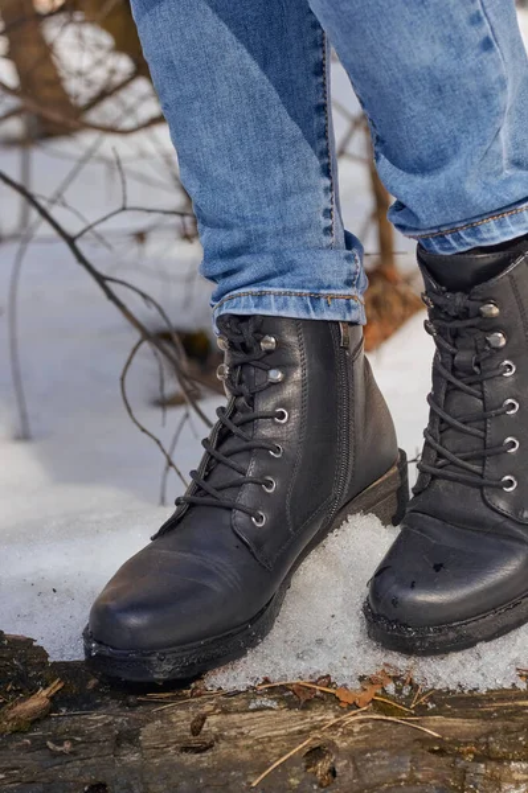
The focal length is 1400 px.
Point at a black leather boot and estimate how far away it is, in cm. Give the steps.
Pixel: (254, 501)
Edges: (135, 678), (360, 329)
Span in pixels = √((360 − 135)² + (678 − 329)²) = 415 px
Actual span ≈ 29.8 cm
Depth = focal length × actual span ÷ span in pixels = 1400 × 29.8 ÷ 415 = 100.5 cm
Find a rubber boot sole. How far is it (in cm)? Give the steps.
Pixel: (261, 623)
Edges: (131, 681), (406, 490)
Span in pixels = √((406 − 131)² + (681 − 490)²) = 335 px
Actual span ≈ 22.6 cm
Depth = focal length × actual span ÷ span in pixels = 1400 × 22.6 ÷ 335 = 94.4 cm
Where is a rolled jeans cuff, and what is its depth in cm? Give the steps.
Pixel: (295, 305)
Edges: (217, 303), (364, 307)
Span in pixels = √((364 − 217)² + (307 − 303)²) = 147 px
Actual span ≈ 10.7 cm
Depth = focal length × actual span ÷ span in pixels = 1400 × 10.7 ÷ 147 = 101.9 cm
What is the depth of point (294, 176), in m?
1.02
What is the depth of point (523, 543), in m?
0.97
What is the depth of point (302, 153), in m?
1.02
